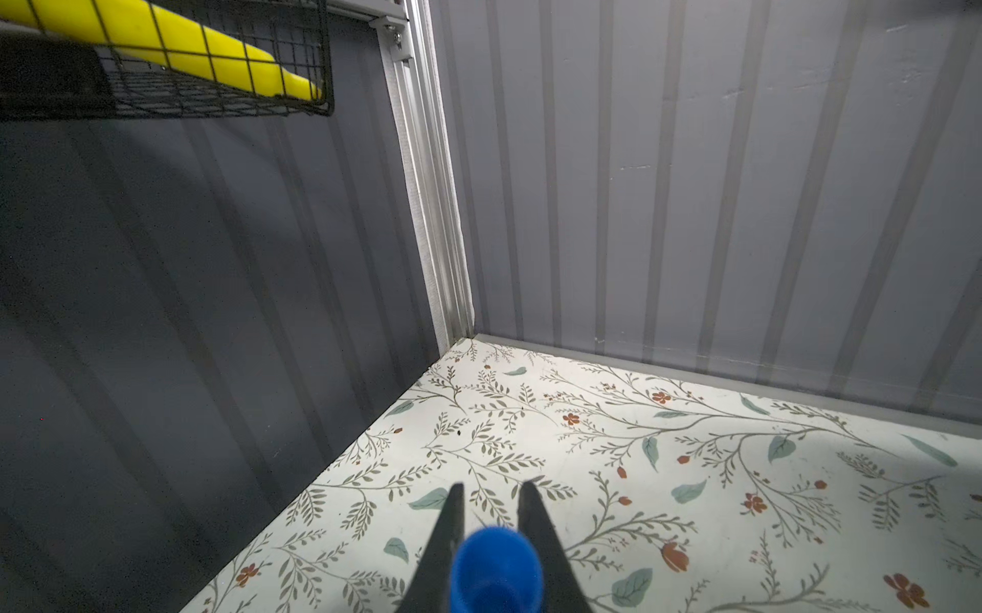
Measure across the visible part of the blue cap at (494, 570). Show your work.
Physical span: about 1.7 cm
Edges: (451, 570), (541, 570)
Apparent span = 541 - 451 = 90 px
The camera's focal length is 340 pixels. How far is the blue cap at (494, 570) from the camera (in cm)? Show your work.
Depth = focal length * physical span / apparent span = 340 * 1.7 / 90 = 6.4 cm
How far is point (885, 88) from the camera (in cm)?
24.5
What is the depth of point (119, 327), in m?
0.219
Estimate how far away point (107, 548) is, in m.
0.225
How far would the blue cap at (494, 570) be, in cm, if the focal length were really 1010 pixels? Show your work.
Depth = focal length * physical span / apparent span = 1010 * 1.7 / 90 = 19.1 cm
